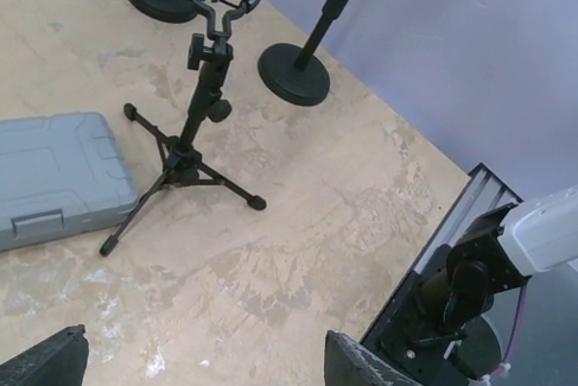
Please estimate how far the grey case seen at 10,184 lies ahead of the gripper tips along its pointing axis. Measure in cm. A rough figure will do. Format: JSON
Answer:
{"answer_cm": 27}
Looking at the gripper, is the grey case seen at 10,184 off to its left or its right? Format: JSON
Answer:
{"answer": "left"}
